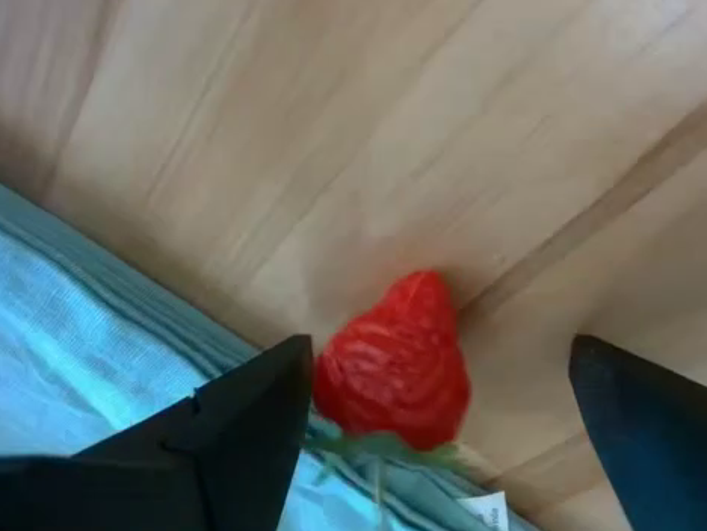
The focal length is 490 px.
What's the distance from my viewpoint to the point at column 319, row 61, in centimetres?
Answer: Around 8.5 cm
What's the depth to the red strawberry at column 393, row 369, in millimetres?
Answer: Around 88 mm
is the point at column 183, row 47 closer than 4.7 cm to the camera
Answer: No
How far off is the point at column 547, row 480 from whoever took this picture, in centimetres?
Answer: Around 13.4 cm
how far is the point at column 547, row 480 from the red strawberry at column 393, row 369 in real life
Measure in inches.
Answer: Around 3.1 in
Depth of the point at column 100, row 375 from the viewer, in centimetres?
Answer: Around 13.6 cm
